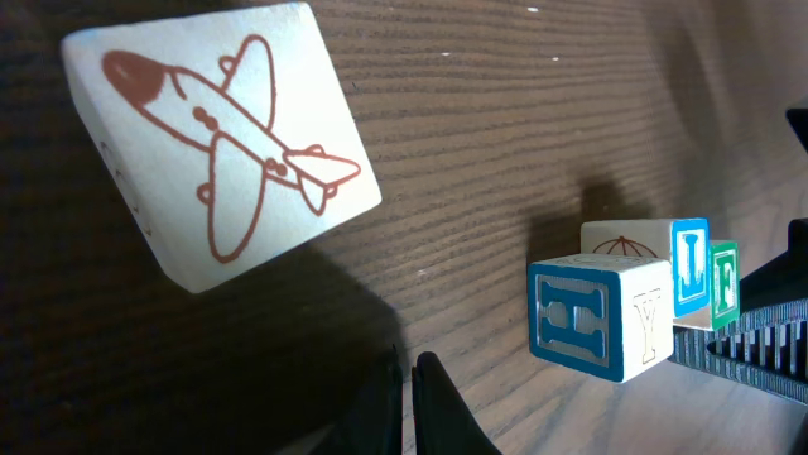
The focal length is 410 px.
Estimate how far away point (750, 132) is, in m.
0.26
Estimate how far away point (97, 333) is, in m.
0.07
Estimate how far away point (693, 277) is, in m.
0.13
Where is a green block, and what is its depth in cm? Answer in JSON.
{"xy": [725, 257], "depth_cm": 14.7}
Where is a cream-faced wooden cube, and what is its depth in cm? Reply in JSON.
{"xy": [599, 295], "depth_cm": 10.9}
